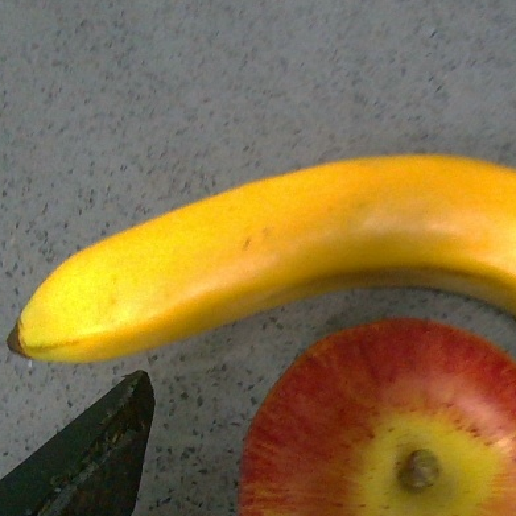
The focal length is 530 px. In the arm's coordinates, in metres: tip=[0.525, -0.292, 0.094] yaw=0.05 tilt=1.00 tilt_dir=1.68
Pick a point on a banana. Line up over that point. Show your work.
Banana: at (356, 242)
Going straight down, the gripper lands at: (362, 379)
Error right in the image ≈ 0.000 m
Error up in the image ≈ 0.042 m
Image right, in the arm's axes = (cos(yaw), sin(yaw)) = (cos(0.05), sin(0.05)) = (0.999, 0.050)
Image up, in the arm's axes = (-sin(yaw), cos(yaw)) = (-0.050, 0.999)
Move = error right × image right + error up × image up = 0.000 × (0.999, 0.050) + 0.042 × (-0.050, 0.999) = (-0.002, 0.042) m
Goal = tip + move = (0.525, -0.292) + (-0.002, 0.042) = (0.523, -0.250) m
Length of the move = √((-0.002)² + 0.042²) = 0.042 m
Lined up to begin with (within 0.02 m)? 0.042 ≥ 0.02, so no
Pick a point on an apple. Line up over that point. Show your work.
Apple: at (409, 474)
Going straight down, the gripper lands at: (362, 379)
Error right in the image ≈ 0.008 m
Error up in the image ≈ -0.017 m
Image right, in the arm's axes = (cos(yaw), sin(yaw)) = (cos(0.05), sin(0.05)) = (0.999, 0.050)
Image up, in the arm's axes = (-sin(yaw), cos(yaw)) = (-0.050, 0.999)
Move = error right × image right + error up × image up = 0.008 × (0.999, 0.050) + (-0.017) × (-0.050, 0.999) = (0.009, -0.017) m
Goal = tip + move = (0.525, -0.292) + (0.009, -0.017) = (0.534, -0.309) m
Length of the move = √(0.009² + (-0.017)²) = 0.019 m
Lined up to begin with (within 0.02 m)? 0.019 < 0.02, so yes
